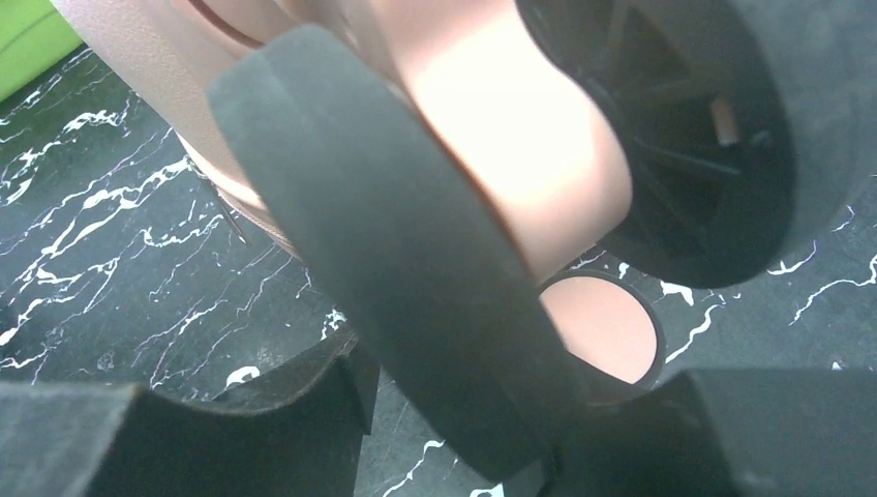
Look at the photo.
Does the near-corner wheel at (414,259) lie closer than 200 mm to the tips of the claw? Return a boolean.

True

